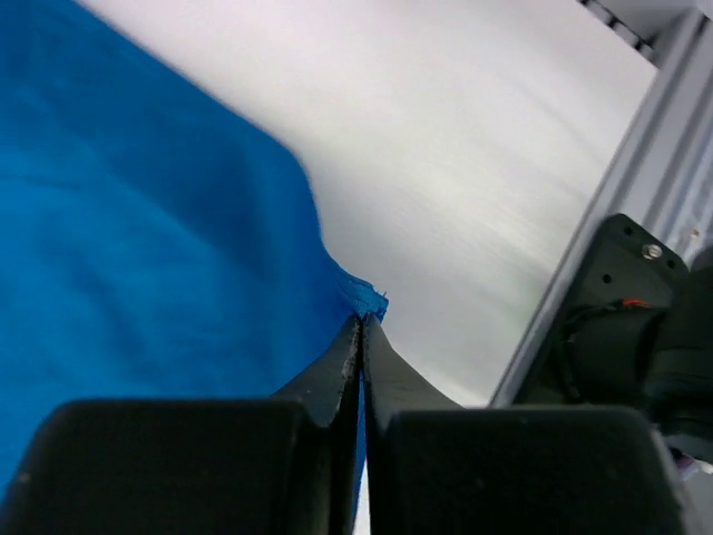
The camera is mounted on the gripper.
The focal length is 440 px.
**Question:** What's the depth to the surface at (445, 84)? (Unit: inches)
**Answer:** Roughly 11.4 in from the viewpoint.

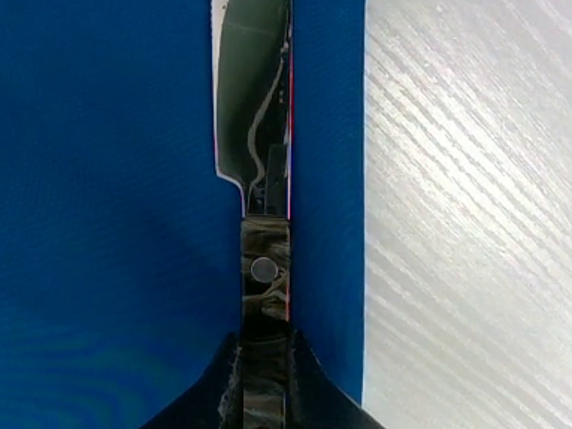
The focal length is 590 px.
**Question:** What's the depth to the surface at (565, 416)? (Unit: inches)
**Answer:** Roughly 6.5 in from the viewpoint.

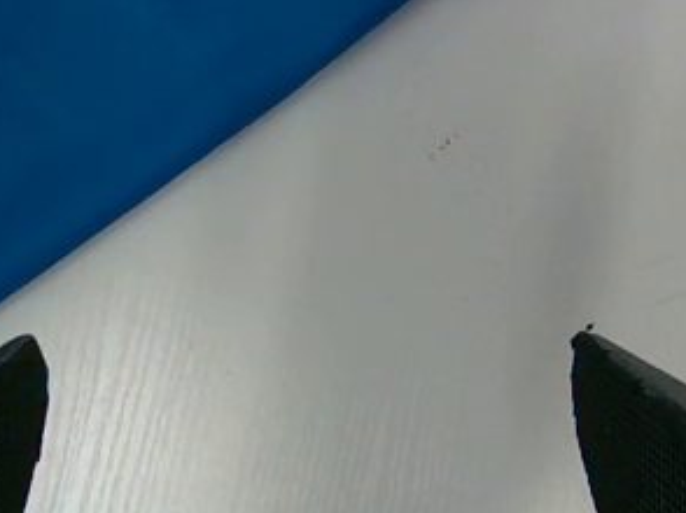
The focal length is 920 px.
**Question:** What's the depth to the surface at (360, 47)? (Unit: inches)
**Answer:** Roughly 13.7 in from the viewpoint.

